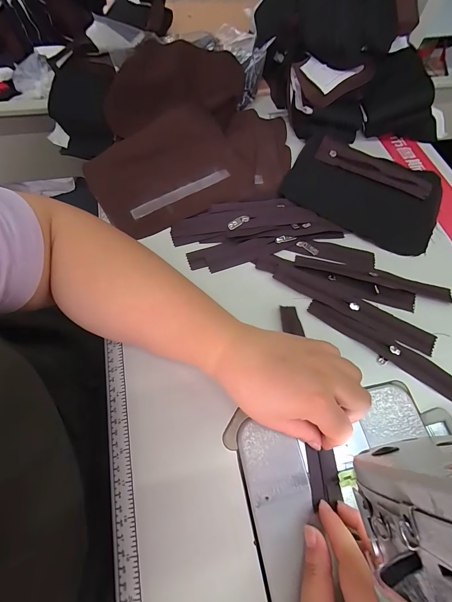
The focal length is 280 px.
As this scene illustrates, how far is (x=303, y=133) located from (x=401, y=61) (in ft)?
0.56

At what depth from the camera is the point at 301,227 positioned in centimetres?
36.3

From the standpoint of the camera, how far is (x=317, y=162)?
42.7cm

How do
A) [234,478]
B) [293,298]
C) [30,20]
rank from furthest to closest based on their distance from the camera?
[30,20], [293,298], [234,478]

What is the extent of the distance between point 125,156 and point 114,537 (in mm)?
435

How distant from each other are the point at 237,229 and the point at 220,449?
0.25m

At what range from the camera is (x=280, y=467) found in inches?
10.06

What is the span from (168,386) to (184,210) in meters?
0.22

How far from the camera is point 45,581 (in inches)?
7.55

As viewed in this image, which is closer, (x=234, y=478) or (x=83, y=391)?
(x=234, y=478)

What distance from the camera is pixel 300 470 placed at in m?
0.26

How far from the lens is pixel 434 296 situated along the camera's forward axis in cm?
33.8

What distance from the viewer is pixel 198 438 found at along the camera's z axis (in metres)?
0.26

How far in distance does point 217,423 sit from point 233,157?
353 mm

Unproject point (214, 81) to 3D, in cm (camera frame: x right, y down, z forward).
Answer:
(-1.8, -31.8, 40.2)

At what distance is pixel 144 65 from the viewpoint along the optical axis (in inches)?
16.46

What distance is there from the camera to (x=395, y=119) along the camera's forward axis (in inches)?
16.72

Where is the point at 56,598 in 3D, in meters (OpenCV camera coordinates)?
(-0.115, 0.202, 0.195)

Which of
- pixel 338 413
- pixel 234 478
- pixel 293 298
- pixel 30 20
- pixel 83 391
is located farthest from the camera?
pixel 30 20

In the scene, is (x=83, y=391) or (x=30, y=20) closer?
(x=83, y=391)

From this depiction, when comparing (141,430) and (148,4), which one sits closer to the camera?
(141,430)

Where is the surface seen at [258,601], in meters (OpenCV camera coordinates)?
(0.024, 0.221, 0.214)

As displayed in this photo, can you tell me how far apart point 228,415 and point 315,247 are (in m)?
0.23
